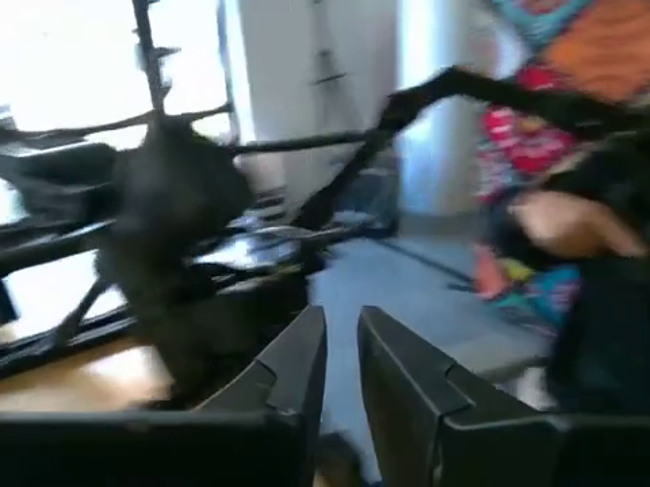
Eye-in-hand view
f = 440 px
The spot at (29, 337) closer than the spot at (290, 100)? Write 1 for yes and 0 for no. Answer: 1
